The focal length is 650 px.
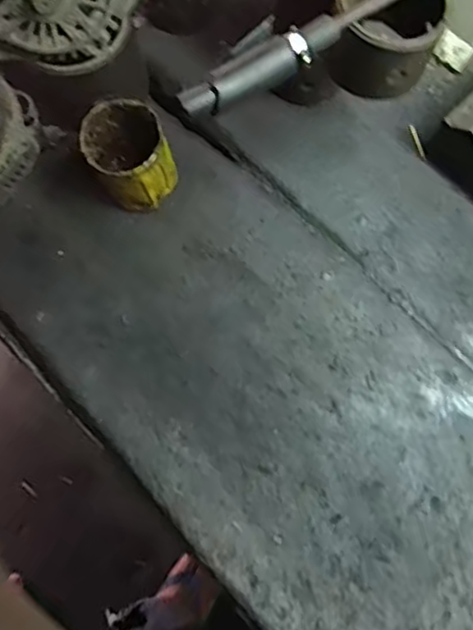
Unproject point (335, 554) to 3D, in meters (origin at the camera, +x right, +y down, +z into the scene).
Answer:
(0.084, 0.192, 0.608)

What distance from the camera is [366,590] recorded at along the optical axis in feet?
1.974

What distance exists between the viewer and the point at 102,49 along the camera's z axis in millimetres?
555

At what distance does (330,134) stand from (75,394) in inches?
14.62

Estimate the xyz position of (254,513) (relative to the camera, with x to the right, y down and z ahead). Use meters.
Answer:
(0.016, 0.161, 0.613)

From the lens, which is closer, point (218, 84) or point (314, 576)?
point (218, 84)

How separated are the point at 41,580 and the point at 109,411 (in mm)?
921

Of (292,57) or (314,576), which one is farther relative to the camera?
(314,576)

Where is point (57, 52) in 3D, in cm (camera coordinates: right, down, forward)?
(-15.9, -23.3, 54.1)

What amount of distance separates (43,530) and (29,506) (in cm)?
5.6

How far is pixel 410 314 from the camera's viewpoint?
64.5cm

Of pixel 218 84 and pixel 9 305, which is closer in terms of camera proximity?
pixel 218 84

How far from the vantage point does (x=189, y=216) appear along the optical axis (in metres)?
0.674

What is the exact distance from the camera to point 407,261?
0.653 m

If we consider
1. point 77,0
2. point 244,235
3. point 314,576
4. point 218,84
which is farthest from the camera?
point 244,235

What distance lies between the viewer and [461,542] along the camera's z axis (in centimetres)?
60.6

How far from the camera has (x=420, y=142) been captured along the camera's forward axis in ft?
2.218

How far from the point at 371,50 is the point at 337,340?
28.6 centimetres

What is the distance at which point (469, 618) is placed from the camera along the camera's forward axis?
0.594 metres

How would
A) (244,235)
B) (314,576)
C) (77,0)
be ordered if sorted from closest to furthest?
(77,0)
(314,576)
(244,235)

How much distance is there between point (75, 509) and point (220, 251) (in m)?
0.939

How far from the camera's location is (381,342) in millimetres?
640

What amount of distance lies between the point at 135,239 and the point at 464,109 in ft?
1.166
